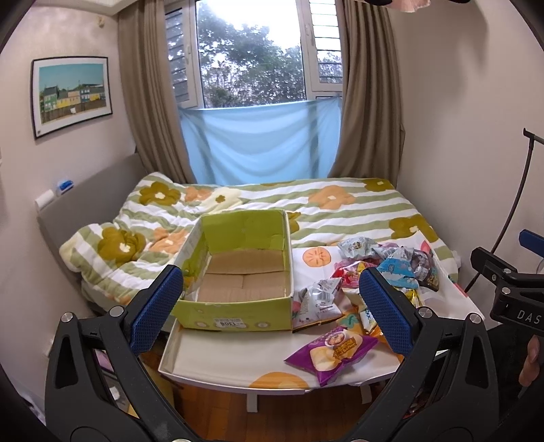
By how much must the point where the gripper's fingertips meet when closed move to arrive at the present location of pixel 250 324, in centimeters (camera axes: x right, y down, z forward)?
(-4.0, 18.5, 22.6)

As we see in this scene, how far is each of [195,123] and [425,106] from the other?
1.721 metres

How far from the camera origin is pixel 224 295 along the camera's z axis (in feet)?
1.569

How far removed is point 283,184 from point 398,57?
4.412 ft

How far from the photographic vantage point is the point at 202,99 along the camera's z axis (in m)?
1.502

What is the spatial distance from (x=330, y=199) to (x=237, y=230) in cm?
79.2

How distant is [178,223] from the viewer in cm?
115.3

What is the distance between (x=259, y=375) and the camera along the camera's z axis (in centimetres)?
29.2

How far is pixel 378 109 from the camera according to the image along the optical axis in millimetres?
1294

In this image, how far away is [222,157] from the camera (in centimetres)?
171.7

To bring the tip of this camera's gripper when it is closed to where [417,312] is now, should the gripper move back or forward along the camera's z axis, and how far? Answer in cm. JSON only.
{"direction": "back", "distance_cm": 6.5}

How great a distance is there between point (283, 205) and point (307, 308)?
903 millimetres

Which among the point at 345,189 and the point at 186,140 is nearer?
the point at 345,189

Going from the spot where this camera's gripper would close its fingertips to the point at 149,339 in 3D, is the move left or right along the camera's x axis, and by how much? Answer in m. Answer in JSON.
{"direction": "left", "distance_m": 0.054}

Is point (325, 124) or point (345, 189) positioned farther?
point (325, 124)

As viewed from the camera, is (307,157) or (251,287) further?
(307,157)

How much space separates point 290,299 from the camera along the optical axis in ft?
1.056

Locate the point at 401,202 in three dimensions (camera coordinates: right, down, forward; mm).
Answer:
(786, -40, 1094)

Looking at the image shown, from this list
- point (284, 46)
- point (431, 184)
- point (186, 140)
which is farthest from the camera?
point (186, 140)

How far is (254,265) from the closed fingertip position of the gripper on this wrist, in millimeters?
454

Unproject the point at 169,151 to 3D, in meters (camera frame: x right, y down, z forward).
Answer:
(-0.819, -0.462, 1.501)

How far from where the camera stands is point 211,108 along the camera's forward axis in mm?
1542

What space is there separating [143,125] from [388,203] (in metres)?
1.866

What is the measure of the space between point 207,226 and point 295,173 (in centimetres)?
128.7

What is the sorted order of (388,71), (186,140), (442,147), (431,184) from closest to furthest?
(442,147) < (431,184) < (388,71) < (186,140)

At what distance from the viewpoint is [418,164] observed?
1132mm

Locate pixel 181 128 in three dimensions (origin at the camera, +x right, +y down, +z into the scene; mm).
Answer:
(-730, -653, 1501)
